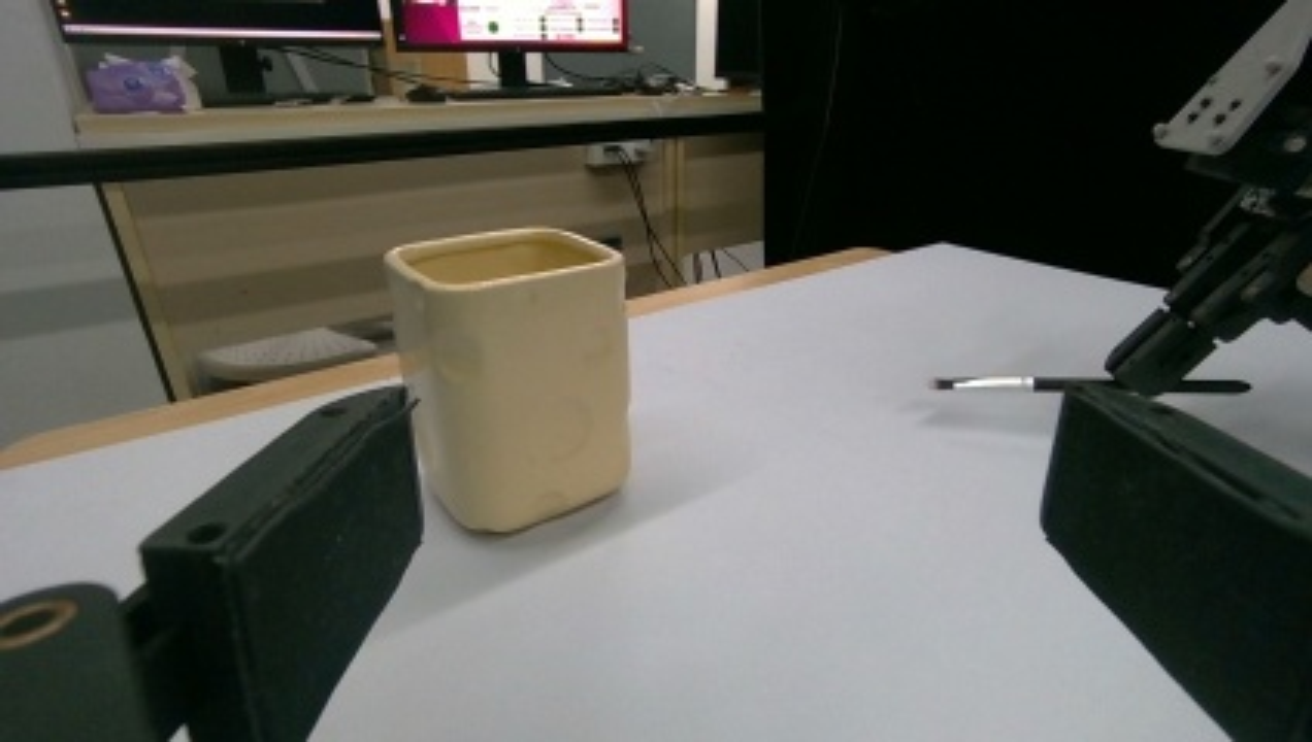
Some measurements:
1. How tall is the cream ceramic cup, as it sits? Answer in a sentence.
It's 111 millimeters tall.
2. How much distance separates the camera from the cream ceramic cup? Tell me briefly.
Close to 246 millimeters.
